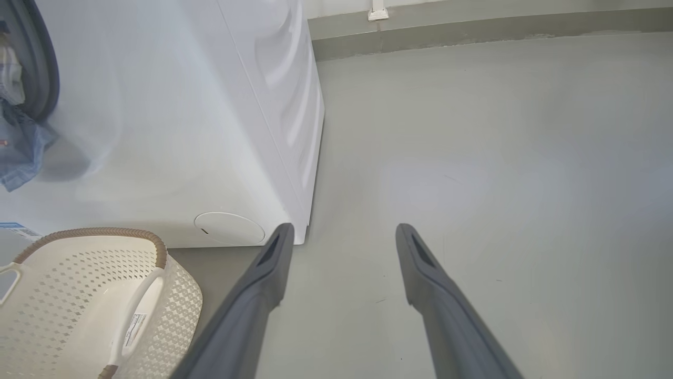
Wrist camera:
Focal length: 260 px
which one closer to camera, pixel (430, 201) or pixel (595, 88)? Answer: pixel (430, 201)
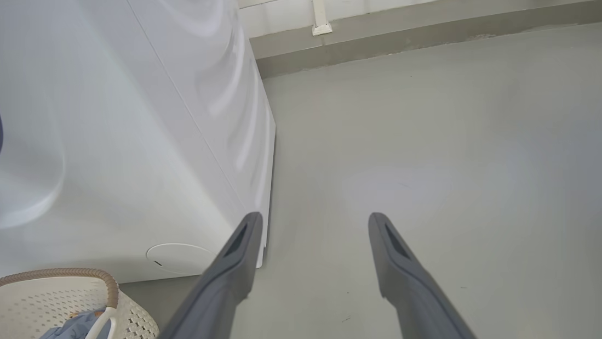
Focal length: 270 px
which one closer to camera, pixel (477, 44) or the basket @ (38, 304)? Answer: the basket @ (38, 304)
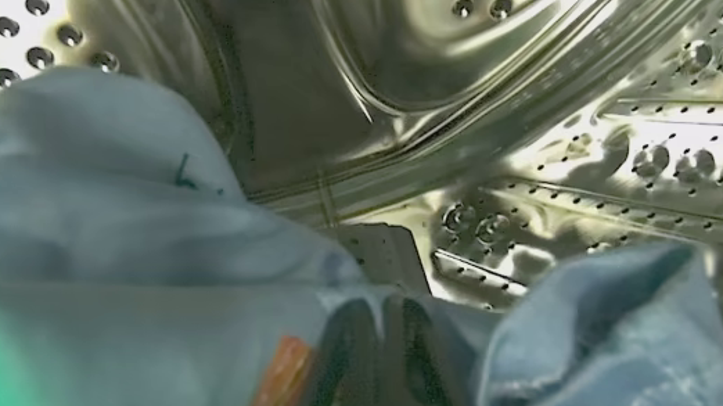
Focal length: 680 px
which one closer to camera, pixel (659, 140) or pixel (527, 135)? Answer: pixel (659, 140)
